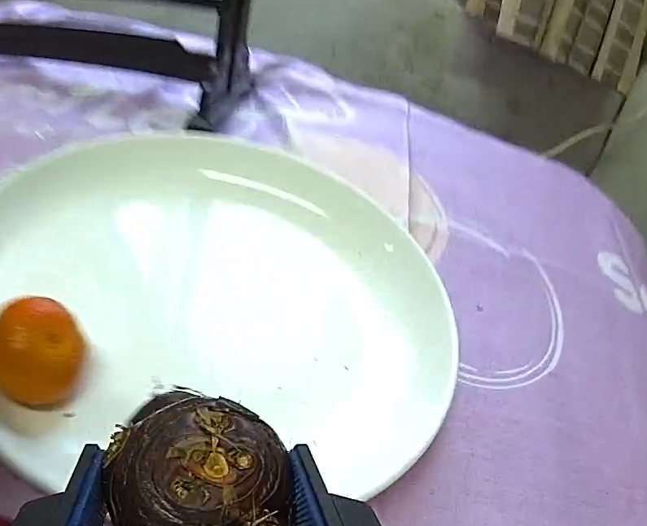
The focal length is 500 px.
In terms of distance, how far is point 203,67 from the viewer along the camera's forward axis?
398 mm

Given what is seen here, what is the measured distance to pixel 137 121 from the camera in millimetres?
375

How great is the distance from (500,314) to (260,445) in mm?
238

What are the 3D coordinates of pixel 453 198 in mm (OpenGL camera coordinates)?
(106, 53, -394)

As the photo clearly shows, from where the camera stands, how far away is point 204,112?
373mm

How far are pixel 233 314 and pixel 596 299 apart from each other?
283 mm

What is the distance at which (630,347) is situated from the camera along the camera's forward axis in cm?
32.6

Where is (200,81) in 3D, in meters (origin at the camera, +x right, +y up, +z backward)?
(-0.097, 0.157, -0.401)

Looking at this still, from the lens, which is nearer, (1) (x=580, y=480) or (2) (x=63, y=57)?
(1) (x=580, y=480)

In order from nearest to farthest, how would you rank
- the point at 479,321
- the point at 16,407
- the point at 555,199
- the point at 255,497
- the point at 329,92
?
1. the point at 255,497
2. the point at 16,407
3. the point at 479,321
4. the point at 555,199
5. the point at 329,92

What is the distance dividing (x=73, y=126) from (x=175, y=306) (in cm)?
20.4

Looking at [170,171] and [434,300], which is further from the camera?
[170,171]

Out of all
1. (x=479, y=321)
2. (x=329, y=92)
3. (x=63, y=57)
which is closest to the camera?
(x=479, y=321)

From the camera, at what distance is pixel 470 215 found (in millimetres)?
381

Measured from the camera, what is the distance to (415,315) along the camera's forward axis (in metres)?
0.263

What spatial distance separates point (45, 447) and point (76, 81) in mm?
379

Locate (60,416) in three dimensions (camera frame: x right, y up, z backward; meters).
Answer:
(-0.104, -0.061, -0.175)

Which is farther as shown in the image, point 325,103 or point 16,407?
point 325,103

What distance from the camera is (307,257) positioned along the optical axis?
0.293 m

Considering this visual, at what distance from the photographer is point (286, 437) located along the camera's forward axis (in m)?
0.205

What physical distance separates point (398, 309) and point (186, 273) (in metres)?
0.115

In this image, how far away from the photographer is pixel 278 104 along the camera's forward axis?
459mm

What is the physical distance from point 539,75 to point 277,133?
2.506ft
